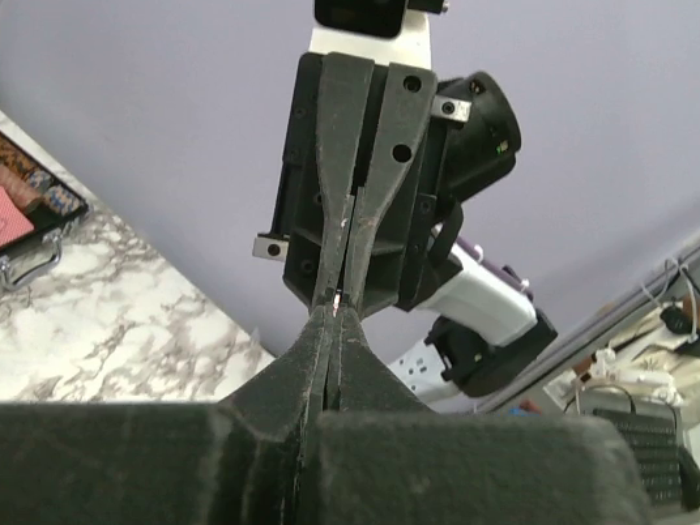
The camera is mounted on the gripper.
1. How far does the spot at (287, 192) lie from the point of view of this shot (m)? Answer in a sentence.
It's roughly 0.238 metres from the lens.
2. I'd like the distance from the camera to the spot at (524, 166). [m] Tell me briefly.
0.716 metres from the camera.
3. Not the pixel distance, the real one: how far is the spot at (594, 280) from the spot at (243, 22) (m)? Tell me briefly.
About 0.648 metres.
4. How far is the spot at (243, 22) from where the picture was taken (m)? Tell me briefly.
0.756 metres from the camera.
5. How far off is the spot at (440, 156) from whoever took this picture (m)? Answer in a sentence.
I'd estimate 0.242 metres.
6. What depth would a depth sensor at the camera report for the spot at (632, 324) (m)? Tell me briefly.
Roughly 0.741 metres.
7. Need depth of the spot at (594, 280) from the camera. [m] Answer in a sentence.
I'd estimate 0.752 metres.
